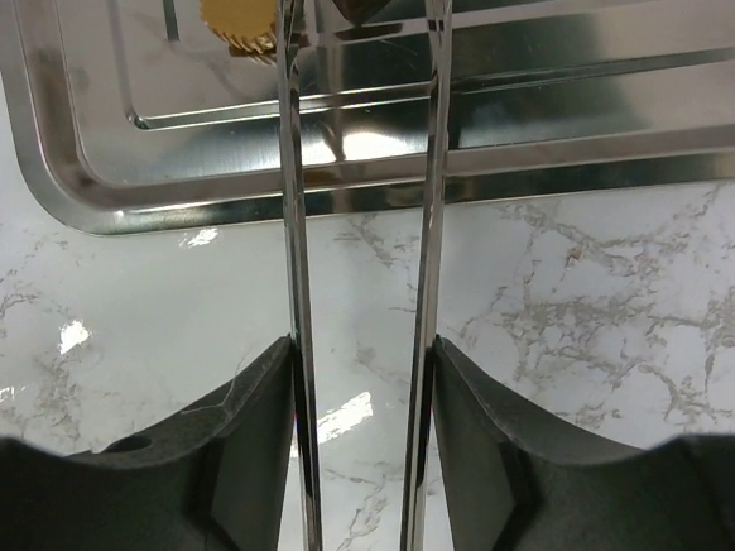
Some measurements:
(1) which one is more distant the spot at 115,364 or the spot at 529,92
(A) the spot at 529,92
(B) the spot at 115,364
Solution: (B)
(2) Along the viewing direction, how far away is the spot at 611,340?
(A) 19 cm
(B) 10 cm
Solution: (A)
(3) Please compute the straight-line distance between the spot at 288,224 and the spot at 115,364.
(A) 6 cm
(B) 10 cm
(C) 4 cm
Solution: (B)
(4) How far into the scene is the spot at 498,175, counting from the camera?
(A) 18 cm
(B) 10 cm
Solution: (A)
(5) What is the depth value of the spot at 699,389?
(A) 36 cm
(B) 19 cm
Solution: (B)
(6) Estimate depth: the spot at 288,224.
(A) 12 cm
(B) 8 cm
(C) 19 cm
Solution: (C)
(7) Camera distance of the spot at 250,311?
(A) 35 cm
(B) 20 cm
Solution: (B)
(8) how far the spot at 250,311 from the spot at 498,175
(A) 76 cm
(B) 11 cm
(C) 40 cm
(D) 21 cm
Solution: (B)
